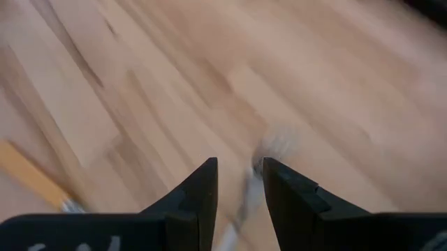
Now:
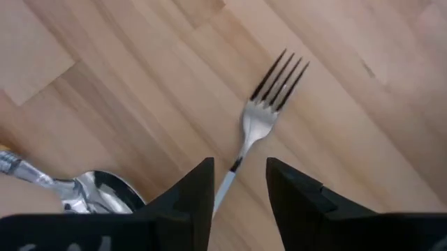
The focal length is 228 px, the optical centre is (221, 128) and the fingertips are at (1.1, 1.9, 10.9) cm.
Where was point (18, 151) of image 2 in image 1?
[79, 201]
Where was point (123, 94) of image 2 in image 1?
[155, 161]
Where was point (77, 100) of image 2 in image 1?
[122, 165]
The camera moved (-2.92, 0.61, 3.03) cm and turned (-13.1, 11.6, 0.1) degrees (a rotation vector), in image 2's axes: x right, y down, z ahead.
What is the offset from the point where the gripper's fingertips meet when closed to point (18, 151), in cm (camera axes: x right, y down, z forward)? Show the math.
In image 1: (79, 201)
Lens distortion: small
Without the rotation = (79, 201) rotated by (13.1, -11.6, -0.1) degrees = (15, 154)
Parallax in x = 15 - 18 = -3 px, too small to triangulate
Depth by eye ≈ 13.2 cm
Right of the camera ≈ -11.9 cm
Down from the camera ≈ 1.4 cm
Offset = (right, down, depth) - fingertips = (-11.9, 1.4, 13.2) - (1.1, 1.9, 10.9) = (-13.0, -0.5, 2.3) cm
Would closing now pinch that exact spot? no
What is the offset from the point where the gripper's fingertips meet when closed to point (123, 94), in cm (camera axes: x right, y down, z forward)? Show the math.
In image 1: (155, 161)
Lens distortion: small
Without the rotation = (155, 161) rotated by (13.1, -11.6, -0.1) degrees = (102, 109)
Parallax in x = 102 - 123 = -21 px
Pixels from centre = 102 - 221 = -119 px
Depth = (focal length * move right - pixels from centre * move ahead) / parallax = (228 * (-2.92) - (-119) * 3.03) / (-21) = (-665.76 - (-360.57)) / (-21) = -305.19 / (-21) = 14.5 cm
Right of the camera = (x - centre x) * depth / focal length = (123 - 221) * 14.5 / 228 = -6.2 cm
Down from the camera = (y - centre y) * depth / focal length = (94 - 128) * 14.5 / 228 = -2.2 cm
Offset = (right, down, depth) - fingertips = (-6.2, -2.2, 14.5) - (1.1, 1.9, 10.9) = (-7.3, -4.1, 3.6) cm
Would closing now pinch that exact spot? no
